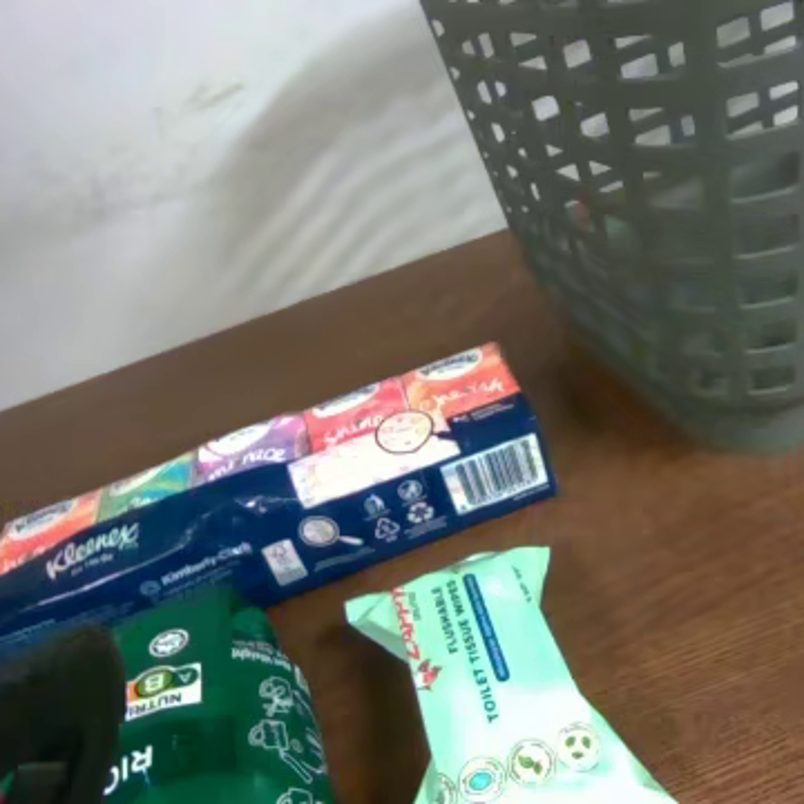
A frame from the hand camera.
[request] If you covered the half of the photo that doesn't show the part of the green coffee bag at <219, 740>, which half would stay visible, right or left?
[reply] left
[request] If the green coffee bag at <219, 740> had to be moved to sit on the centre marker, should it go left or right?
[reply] right
